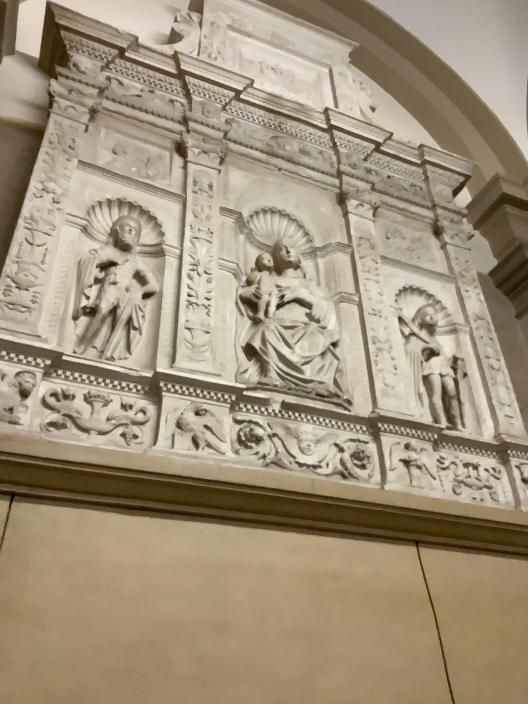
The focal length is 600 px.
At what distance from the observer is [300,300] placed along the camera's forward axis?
2.39 meters

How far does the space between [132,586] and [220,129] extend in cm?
209

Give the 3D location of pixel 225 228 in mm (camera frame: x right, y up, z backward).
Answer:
(-163, 504, -2459)

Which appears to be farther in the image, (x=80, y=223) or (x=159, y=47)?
(x=159, y=47)

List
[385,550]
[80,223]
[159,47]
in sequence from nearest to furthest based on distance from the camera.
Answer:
[385,550], [80,223], [159,47]

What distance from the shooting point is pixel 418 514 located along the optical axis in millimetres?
1860

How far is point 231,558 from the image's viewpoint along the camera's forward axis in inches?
63.2

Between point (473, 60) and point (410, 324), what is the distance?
7.66 ft

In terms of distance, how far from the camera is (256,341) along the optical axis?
7.14ft

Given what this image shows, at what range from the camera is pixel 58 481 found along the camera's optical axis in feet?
4.91

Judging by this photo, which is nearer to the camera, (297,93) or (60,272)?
(60,272)

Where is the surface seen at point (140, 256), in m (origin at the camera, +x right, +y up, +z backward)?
(-0.46, 0.35, -2.21)

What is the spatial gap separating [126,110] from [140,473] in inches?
68.9

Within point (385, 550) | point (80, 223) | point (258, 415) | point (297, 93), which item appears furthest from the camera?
point (297, 93)

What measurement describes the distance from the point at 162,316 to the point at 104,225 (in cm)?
43

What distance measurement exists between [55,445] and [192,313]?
754mm

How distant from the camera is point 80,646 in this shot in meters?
1.35

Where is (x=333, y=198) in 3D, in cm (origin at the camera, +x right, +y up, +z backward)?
(33, 74, -291)

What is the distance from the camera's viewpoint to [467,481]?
216 centimetres

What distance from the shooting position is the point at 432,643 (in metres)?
1.71

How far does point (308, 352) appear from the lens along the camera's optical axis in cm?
224

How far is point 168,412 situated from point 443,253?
71.2 inches

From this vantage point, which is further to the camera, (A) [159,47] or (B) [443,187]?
(B) [443,187]
